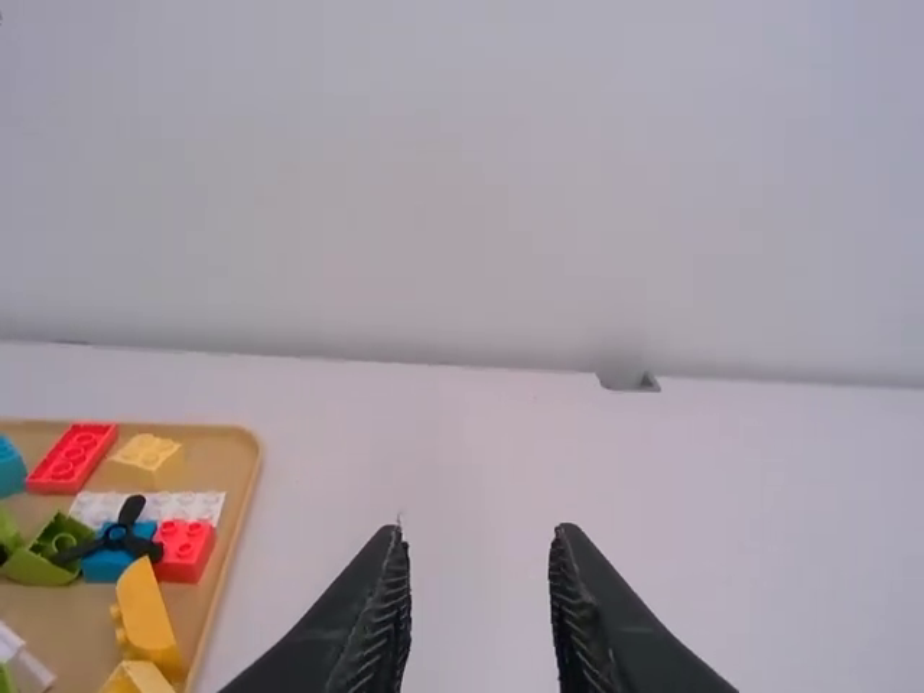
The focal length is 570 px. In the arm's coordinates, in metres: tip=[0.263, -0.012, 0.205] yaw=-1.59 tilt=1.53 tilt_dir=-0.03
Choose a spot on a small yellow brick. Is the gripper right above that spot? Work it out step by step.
Small yellow brick: pixel (147, 456)
Where the gripper would land: below the picture
Error right in the picture ≈ -0.218 m
Error up in the picture ≈ 0.257 m
Picture right, in the arm's axes = (cos(yaw), sin(yaw)) = (cos(-1.59), sin(-1.59)) = (-0.019, -1.000)
Picture up, in the arm's axes = (-sin(yaw), cos(yaw)) = (1.000, -0.019)
Move = error right · picture right + error up · picture up = -0.218 · (-0.019, -1.000) + 0.257 · (1.000, -0.019) = (0.261, 0.213) m
New position = tip + move = (0.263, -0.012) + (0.261, 0.213) = (0.524, 0.201) m
Distance to move = √(0.261² + 0.213²) = 0.337 m
Lined up (within 0.02 m)? 0.337 ≥ 0.02, so no
